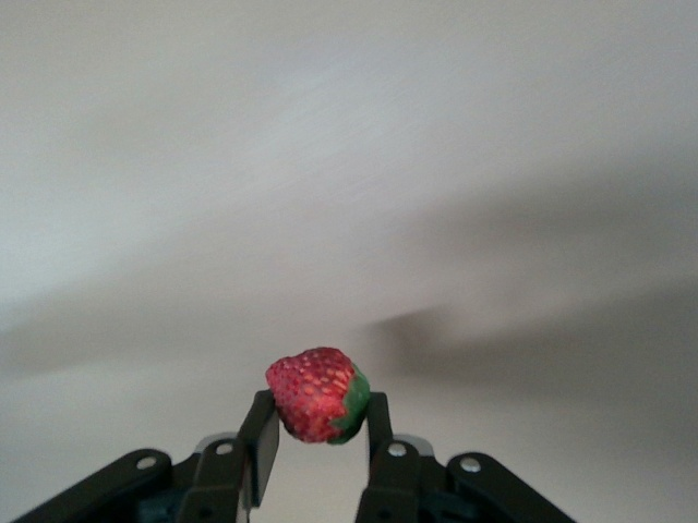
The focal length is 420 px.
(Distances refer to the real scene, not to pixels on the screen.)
As the crow flies, point (242, 45) to point (59, 108) is 12.0 cm.
As the crow flies, point (67, 165) to point (441, 73) is 21.5 cm.
As the crow flies, point (510, 335) to point (184, 74) is 20.6 cm.
Point (34, 467) and point (510, 335) differ in depth, and the closer of them is point (510, 335).
Looking through the camera, point (441, 73) is about 18.3 cm away.
